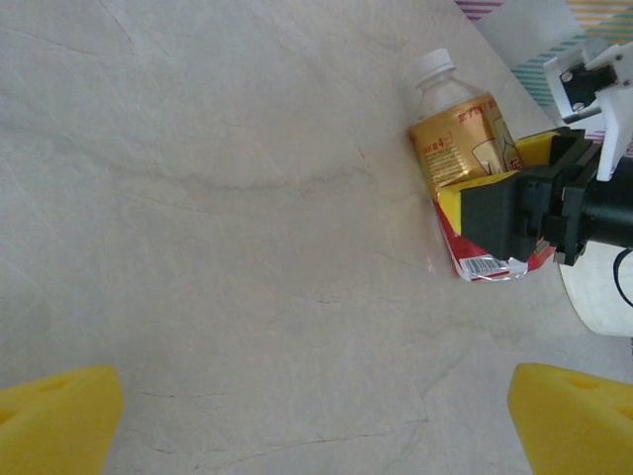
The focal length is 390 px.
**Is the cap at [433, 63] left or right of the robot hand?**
Right

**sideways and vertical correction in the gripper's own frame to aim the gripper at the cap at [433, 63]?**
Right by 93 mm; up by 63 mm

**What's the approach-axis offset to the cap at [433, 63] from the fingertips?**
Around 254 mm

